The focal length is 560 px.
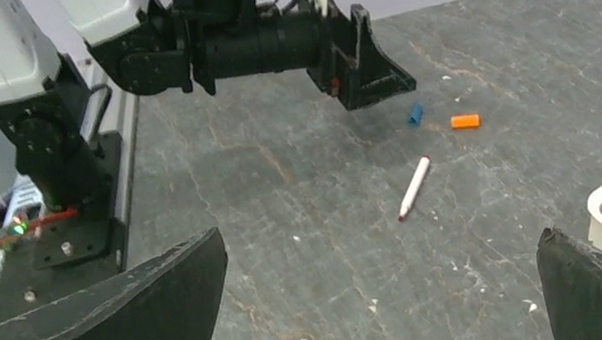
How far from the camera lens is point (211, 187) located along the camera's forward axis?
23.80 inches

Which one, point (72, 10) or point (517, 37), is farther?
point (517, 37)

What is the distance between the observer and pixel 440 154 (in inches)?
22.27

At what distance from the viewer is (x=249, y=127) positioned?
670mm

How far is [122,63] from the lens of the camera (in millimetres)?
497

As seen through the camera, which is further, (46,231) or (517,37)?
(517,37)

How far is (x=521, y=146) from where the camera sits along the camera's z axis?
21.57 inches

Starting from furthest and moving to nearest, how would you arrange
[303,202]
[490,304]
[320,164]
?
[320,164] → [303,202] → [490,304]

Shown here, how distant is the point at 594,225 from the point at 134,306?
368mm

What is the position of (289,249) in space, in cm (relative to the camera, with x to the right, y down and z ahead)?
(-0.8, 7.3, 51.8)

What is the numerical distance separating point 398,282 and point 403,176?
0.13 m

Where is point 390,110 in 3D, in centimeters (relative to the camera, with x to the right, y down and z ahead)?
(10.6, -6.8, 63.7)

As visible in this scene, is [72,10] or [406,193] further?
[406,193]

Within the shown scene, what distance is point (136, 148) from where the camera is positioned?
26.94 inches

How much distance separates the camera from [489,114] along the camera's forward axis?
0.59 m

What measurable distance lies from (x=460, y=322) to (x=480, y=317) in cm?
1.7

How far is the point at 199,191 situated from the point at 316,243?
6.09 inches

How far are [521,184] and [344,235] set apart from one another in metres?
0.18

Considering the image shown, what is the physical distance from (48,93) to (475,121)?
41.0 centimetres

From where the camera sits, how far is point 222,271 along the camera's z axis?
15.3 centimetres

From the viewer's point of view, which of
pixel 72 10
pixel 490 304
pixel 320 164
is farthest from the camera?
pixel 320 164

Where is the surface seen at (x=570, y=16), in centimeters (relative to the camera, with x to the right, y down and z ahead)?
(36.6, -21.1, 71.0)

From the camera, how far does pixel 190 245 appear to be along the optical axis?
13.2 centimetres
